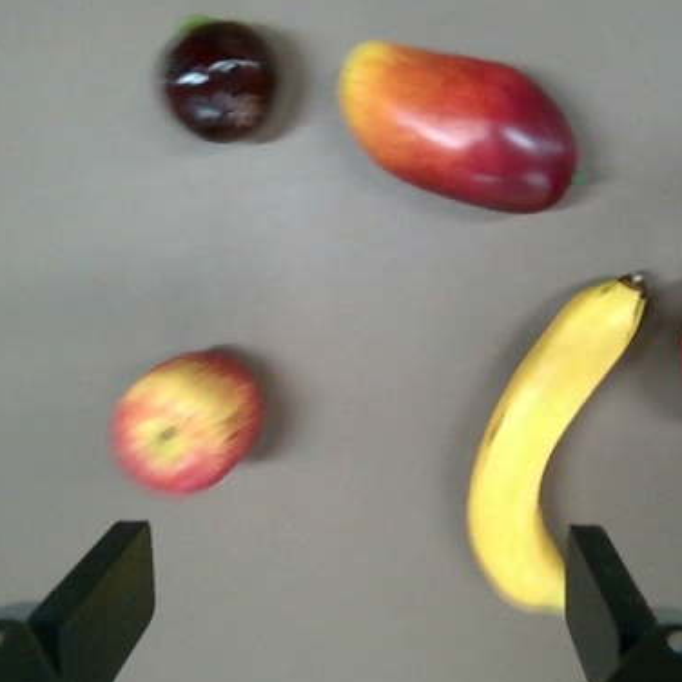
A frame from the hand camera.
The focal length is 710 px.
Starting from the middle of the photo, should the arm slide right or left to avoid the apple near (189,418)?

Right

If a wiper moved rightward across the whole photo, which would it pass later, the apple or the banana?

The banana

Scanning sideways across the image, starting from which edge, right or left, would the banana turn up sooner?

Right

